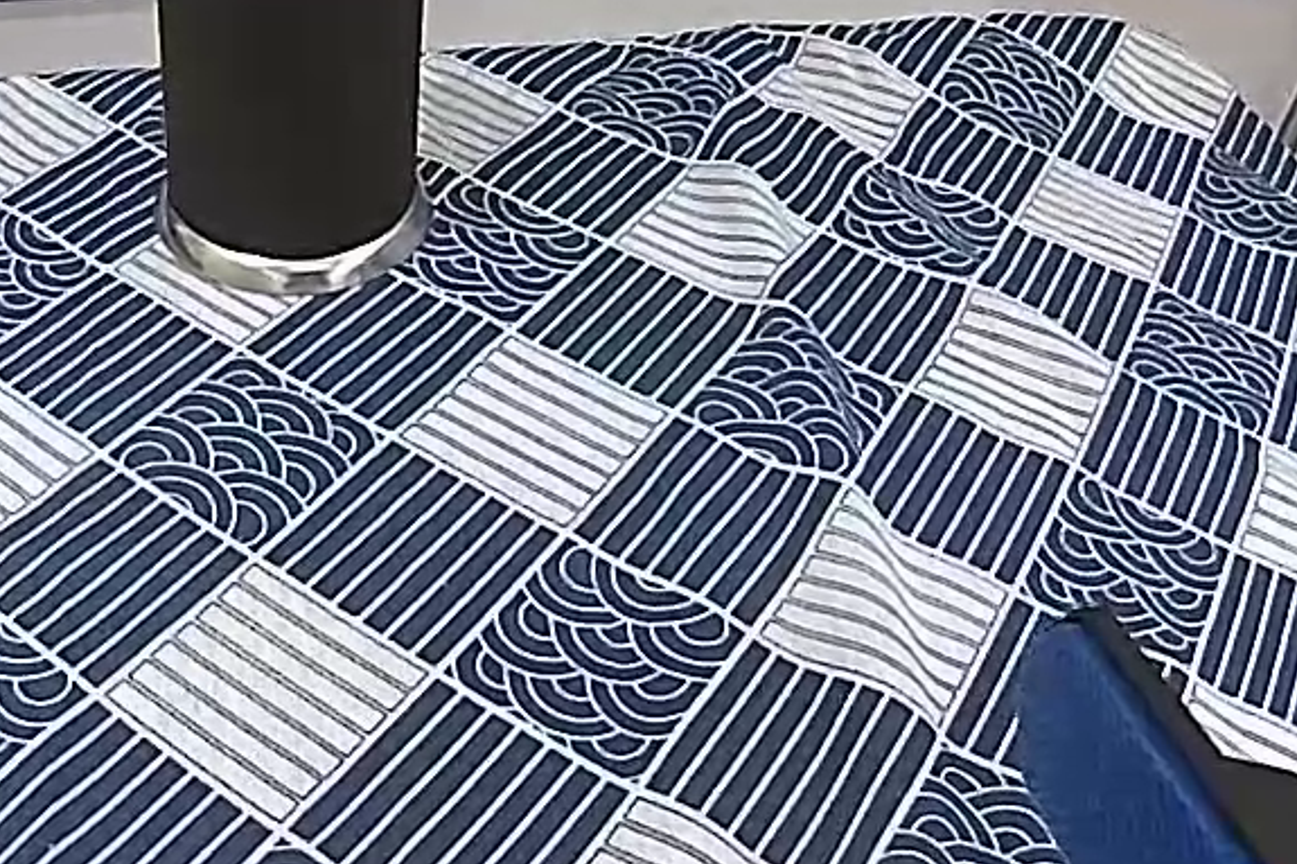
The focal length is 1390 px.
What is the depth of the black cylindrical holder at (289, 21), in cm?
53.7
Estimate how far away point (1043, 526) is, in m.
0.48
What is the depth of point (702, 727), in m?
0.41
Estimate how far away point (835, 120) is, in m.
0.68
